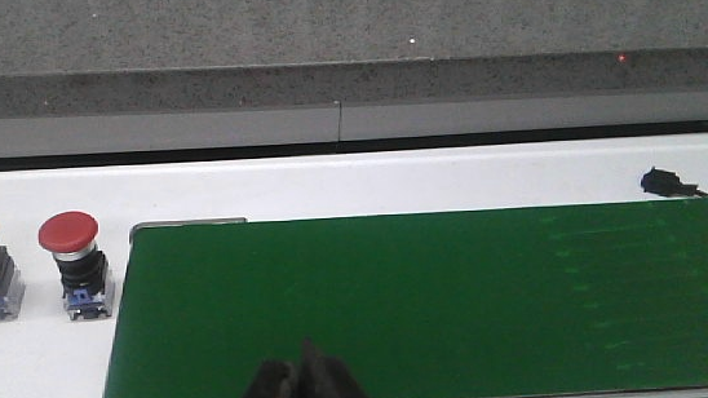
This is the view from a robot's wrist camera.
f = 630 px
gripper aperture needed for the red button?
3.8 cm
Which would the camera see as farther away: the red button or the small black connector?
The small black connector
